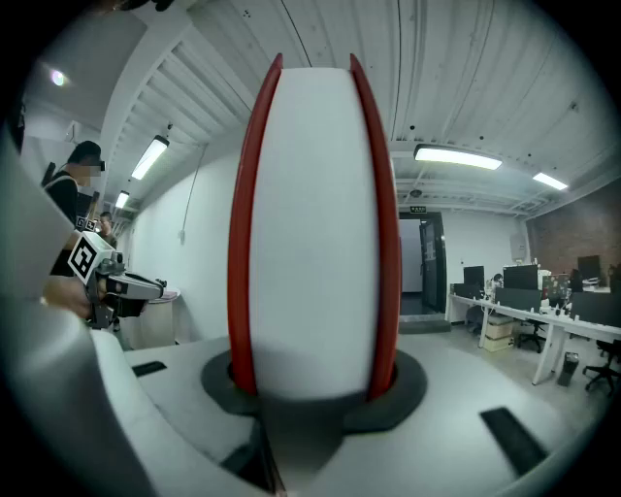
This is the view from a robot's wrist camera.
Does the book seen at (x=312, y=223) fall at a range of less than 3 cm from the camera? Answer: no
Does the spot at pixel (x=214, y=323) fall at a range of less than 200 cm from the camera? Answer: yes
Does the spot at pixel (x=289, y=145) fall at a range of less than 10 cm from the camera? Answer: yes
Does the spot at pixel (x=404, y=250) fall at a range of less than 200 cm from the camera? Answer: no
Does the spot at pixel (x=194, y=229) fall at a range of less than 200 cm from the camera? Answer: yes
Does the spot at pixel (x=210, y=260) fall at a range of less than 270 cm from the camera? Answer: yes
